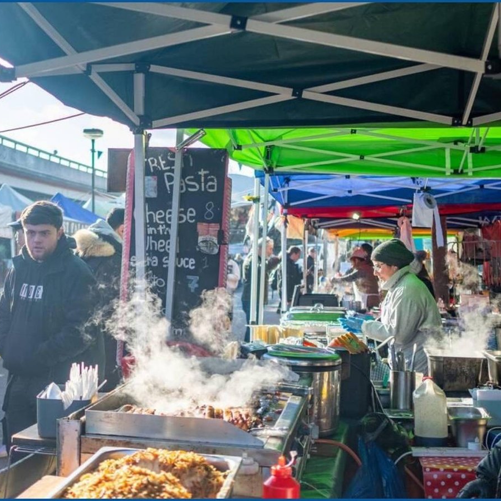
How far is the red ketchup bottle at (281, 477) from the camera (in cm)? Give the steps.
Edge pixels: (282, 455), (282, 498)
Physical size ≈ 11.7 cm
Size in the image = 498 − 455 = 43 px
Focal length ≈ 580 px
Distance from the camera = focal length × physical size / size in the image = 580 × 11.7 / 43 = 157.8 cm
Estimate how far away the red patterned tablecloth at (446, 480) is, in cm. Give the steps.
Edge pixels: (419, 461), (479, 461)
Physical size ≈ 29.6 cm
Size in the image = 479 − 419 = 60 px
Distance from the camera = focal length × physical size / size in the image = 580 × 29.6 / 60 = 286.1 cm
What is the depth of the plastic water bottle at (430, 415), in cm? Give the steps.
Edge pixels: (429, 376), (431, 446)
Physical size ≈ 39.2 cm
Size in the image = √((431 − 429)² + (446 − 376)²) = 70 px
Distance from the camera = focal length × physical size / size in the image = 580 × 39.2 / 70 = 324.8 cm
